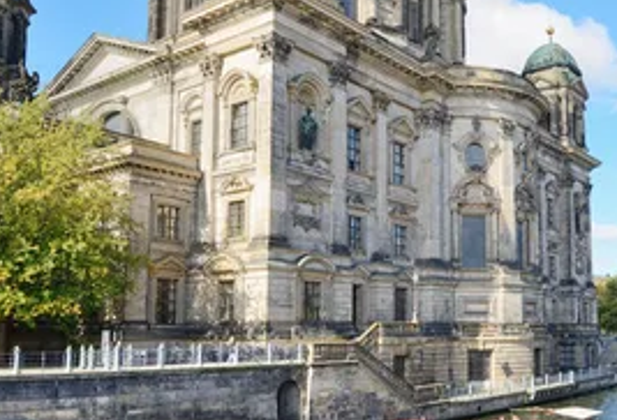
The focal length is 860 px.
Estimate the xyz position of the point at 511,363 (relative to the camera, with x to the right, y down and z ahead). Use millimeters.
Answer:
(13090, 9873, 55037)

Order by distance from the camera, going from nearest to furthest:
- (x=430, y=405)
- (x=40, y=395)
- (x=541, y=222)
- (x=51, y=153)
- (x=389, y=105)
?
1. (x=40, y=395)
2. (x=51, y=153)
3. (x=430, y=405)
4. (x=389, y=105)
5. (x=541, y=222)

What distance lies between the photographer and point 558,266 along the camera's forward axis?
7036cm

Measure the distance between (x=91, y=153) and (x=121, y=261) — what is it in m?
7.05

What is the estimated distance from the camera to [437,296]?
54379mm

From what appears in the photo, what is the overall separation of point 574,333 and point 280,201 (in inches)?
1400

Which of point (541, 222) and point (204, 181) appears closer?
point (204, 181)

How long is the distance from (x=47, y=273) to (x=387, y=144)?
24831 mm

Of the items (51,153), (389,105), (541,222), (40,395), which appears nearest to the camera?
(40,395)

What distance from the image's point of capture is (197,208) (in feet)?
155

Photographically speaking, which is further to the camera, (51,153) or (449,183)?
(449,183)

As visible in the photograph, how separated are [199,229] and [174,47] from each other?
11099mm

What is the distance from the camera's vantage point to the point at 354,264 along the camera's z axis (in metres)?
48.2

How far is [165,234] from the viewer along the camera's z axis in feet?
151

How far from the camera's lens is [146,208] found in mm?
45049

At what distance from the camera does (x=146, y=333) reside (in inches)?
1741

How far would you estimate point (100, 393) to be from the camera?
31491 millimetres

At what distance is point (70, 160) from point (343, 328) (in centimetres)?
1720

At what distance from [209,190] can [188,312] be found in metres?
6.43

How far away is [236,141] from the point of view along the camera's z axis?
45.8m

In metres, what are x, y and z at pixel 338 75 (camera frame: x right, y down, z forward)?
(1.71, -7.54, 47.99)

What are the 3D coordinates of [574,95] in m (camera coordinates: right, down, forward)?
(24.39, -10.48, 76.76)

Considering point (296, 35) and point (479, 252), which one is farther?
point (479, 252)
